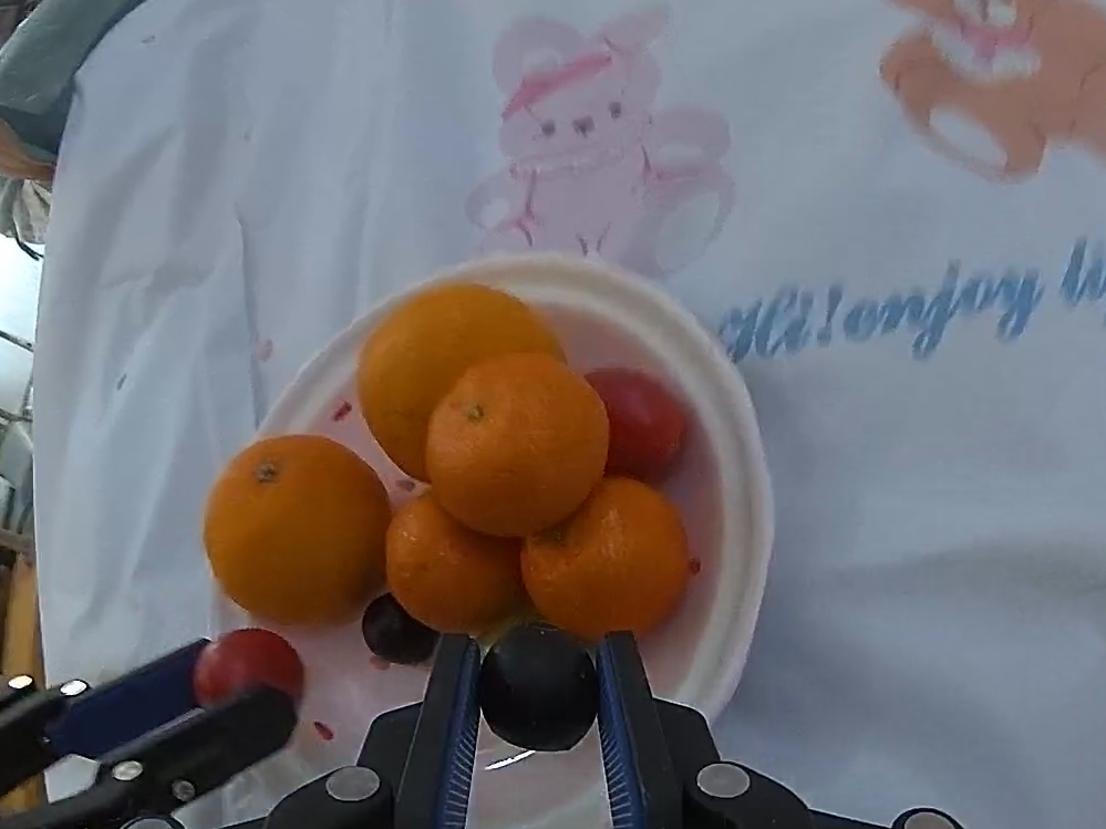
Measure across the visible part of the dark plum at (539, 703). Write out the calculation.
Real span ~ 2.3 cm
Endpoints: (539, 623), (539, 750)
Span in the image = 750 - 623 = 127 px
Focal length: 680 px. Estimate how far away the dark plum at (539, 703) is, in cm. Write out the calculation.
Distance = focal length * real span / span in the image = 680 * 2.3 / 127 = 12.3 cm
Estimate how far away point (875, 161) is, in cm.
17.4
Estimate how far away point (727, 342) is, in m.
0.188
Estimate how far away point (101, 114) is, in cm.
34.8
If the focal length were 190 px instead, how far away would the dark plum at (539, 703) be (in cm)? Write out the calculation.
Distance = focal length * real span / span in the image = 190 * 2.3 / 127 = 3.4 cm
